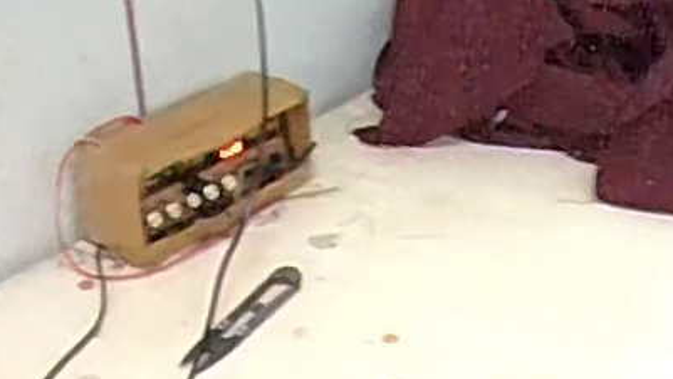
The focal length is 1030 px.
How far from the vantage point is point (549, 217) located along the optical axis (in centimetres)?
76.8

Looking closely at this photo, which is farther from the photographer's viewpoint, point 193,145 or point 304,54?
point 304,54

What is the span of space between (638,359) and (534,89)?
0.974 feet

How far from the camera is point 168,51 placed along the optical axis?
2.596 feet

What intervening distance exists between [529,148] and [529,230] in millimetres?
111

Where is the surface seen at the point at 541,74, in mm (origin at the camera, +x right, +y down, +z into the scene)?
(164, -92, 865)

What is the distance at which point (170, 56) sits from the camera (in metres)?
0.79

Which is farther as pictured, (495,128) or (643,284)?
(495,128)

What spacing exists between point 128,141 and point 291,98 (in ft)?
0.43

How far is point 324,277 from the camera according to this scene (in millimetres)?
706

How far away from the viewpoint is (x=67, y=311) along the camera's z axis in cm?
67.0

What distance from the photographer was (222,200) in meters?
0.77

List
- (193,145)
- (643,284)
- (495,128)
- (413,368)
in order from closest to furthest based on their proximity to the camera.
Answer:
(413,368), (643,284), (193,145), (495,128)

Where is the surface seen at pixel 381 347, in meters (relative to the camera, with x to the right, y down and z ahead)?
(0.028, 0.098, 0.636)

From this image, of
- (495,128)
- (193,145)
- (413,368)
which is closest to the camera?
(413,368)

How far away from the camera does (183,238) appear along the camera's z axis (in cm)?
73.7

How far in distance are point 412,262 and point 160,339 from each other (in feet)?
0.62

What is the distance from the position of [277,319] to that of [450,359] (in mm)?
116

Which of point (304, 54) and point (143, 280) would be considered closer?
point (143, 280)

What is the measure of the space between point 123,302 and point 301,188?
0.587 feet

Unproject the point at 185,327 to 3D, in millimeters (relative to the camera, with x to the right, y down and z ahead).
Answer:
(-96, 88, 648)

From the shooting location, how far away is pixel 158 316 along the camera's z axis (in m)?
0.66

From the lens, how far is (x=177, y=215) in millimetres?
742
